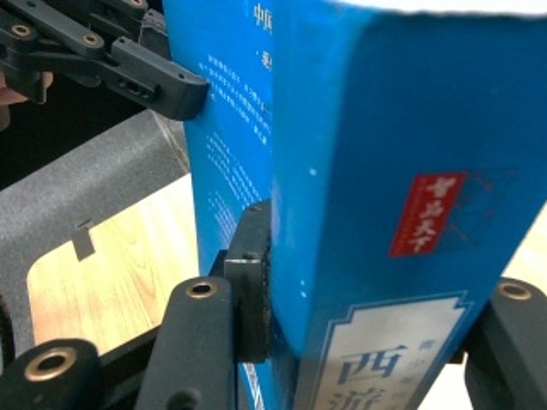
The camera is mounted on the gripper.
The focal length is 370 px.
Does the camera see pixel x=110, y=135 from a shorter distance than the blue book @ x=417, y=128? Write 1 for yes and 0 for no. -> 0
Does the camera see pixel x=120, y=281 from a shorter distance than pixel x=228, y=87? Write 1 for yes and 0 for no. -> 0
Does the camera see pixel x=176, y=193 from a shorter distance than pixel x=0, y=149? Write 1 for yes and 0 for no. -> 1
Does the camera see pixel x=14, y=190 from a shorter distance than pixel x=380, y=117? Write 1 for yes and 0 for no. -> 0
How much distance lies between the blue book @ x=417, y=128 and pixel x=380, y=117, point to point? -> The distance is about 0.5 centimetres.
